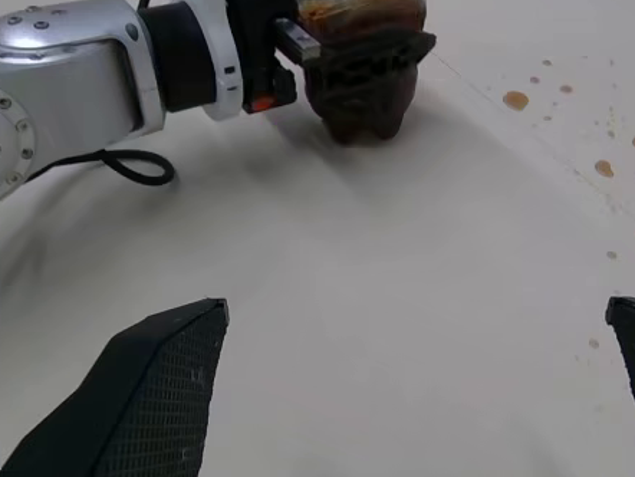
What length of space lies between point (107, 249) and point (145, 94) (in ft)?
0.27

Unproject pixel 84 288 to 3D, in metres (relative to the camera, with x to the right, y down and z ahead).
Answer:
(-0.110, 0.024, 0.277)

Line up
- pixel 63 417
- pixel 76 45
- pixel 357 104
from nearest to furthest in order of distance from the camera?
pixel 63 417, pixel 76 45, pixel 357 104

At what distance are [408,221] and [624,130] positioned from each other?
0.16 meters

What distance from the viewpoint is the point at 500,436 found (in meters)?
0.21

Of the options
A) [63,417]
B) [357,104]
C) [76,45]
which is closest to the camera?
[63,417]

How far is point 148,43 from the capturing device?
10.04 inches

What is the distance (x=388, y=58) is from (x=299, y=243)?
0.337ft

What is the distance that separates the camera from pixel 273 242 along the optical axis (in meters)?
0.29

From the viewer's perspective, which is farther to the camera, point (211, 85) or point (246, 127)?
point (246, 127)

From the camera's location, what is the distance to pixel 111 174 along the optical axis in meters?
0.33

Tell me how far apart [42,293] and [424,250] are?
0.602 ft

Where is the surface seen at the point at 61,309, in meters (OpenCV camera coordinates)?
(-0.118, 0.033, 0.269)

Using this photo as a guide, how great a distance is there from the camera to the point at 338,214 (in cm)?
29.7

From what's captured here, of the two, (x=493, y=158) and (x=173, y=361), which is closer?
(x=173, y=361)

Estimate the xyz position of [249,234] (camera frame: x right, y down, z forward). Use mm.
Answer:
(-34, -2, 292)

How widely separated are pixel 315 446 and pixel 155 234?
0.14m

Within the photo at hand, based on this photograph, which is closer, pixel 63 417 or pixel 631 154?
pixel 63 417

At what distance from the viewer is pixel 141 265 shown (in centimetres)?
28.4

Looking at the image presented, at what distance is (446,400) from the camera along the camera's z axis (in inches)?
8.74

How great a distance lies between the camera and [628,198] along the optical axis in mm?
293

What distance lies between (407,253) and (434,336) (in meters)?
0.05

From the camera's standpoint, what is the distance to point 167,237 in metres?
0.29
